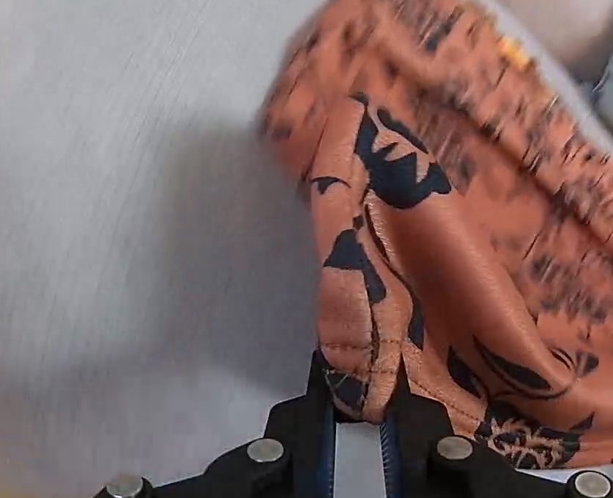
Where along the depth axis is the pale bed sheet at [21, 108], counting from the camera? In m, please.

about 0.173 m

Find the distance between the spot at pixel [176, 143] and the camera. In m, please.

about 0.213 m

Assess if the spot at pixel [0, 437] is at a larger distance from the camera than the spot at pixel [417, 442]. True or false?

true

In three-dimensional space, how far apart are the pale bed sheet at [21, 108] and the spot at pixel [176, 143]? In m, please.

about 0.081 m

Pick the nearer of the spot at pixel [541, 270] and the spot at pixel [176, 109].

the spot at pixel [176, 109]

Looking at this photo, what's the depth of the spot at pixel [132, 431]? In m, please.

about 0.152 m

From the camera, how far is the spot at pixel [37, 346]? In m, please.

about 0.142 m

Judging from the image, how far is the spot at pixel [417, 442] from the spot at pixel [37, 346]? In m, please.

about 0.136 m

